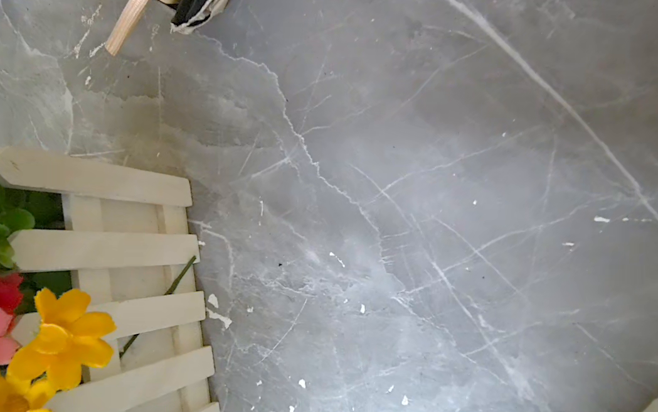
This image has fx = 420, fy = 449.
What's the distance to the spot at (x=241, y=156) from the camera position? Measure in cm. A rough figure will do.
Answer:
Roughly 29 cm
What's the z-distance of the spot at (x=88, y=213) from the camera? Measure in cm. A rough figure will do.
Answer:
Roughly 23 cm
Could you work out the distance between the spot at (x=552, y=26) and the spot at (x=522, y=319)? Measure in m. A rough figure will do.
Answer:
Roughly 0.14 m
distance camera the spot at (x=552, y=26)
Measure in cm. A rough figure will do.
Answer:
Roughly 21 cm
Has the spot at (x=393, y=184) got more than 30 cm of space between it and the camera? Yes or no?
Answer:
No
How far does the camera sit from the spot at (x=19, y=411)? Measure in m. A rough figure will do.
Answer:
Roughly 0.16 m
